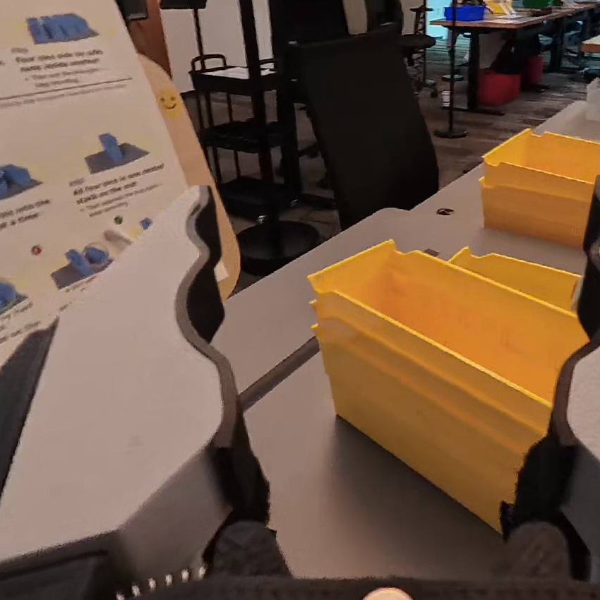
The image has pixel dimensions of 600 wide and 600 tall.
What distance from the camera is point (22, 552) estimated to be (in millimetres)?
70

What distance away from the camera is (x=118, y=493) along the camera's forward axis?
0.241 feet

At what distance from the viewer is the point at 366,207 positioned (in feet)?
3.90

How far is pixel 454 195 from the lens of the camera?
3.723 feet

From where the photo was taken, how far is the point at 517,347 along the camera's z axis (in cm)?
46.4

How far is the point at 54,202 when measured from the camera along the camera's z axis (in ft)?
1.49

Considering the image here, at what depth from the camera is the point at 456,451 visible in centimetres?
43.7

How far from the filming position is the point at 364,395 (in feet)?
1.69
